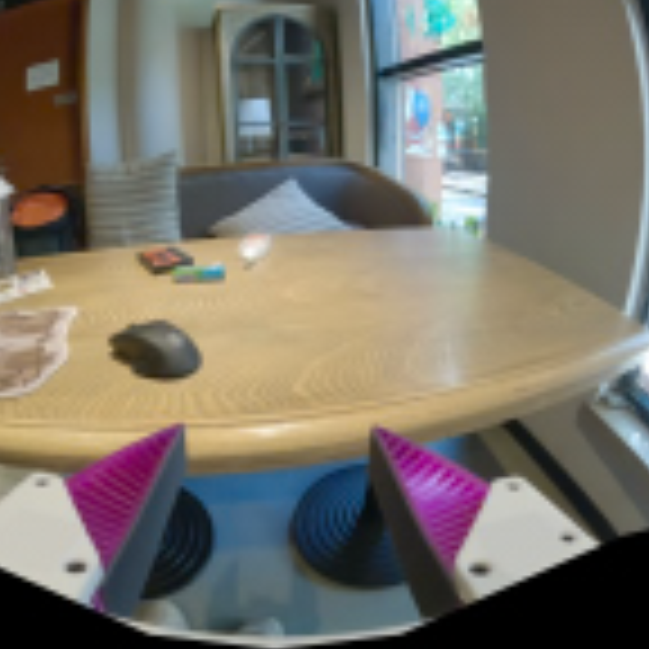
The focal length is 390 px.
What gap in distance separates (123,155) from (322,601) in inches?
122.77

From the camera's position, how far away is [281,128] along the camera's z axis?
249.3 cm

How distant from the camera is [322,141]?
8.968 feet

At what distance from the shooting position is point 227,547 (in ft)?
3.178

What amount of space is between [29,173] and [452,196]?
3204 millimetres

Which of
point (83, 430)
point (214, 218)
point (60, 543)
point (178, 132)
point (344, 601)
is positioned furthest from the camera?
point (178, 132)

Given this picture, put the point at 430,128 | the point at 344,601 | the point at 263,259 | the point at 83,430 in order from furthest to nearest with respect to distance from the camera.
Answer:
the point at 430,128 → the point at 344,601 → the point at 263,259 → the point at 83,430

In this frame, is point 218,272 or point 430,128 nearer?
point 218,272

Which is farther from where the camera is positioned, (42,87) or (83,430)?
(42,87)

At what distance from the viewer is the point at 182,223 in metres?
1.636

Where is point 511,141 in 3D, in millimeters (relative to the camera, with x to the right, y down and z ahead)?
(671, -607, 1151)

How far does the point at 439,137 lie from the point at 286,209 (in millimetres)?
991

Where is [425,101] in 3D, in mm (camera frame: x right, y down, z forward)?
(605, -1219, 1901)

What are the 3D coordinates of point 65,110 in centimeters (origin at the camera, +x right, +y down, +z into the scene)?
(-204.4, -170.4, 230.7)

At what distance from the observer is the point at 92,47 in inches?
80.85

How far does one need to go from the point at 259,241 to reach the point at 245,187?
3.429 feet

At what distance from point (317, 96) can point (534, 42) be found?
6.534ft

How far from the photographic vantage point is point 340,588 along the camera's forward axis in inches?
34.15

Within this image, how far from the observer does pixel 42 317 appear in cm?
48.4

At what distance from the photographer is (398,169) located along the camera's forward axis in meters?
2.383

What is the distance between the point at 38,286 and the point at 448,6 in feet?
6.835

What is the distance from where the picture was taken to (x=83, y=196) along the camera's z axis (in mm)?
1491

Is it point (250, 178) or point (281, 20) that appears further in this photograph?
point (281, 20)
